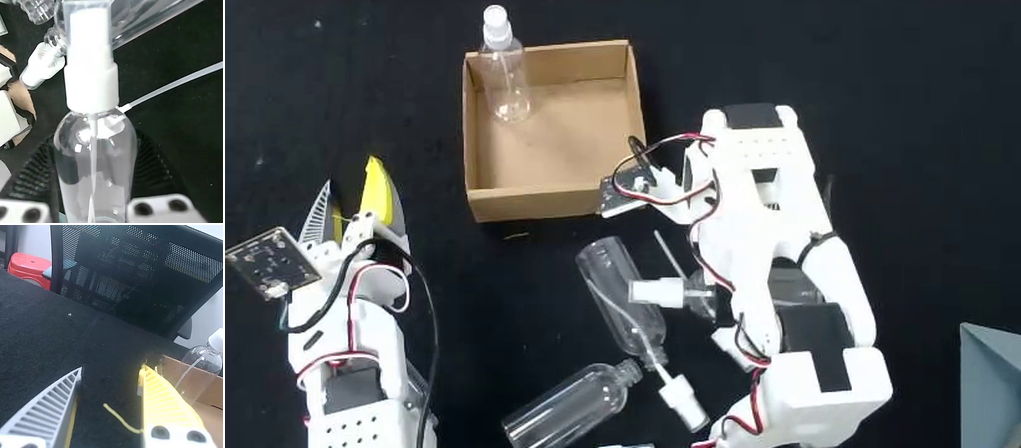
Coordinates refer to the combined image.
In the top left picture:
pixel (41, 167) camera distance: 10 centimeters
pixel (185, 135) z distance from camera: 16 centimeters
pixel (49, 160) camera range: 10 centimeters
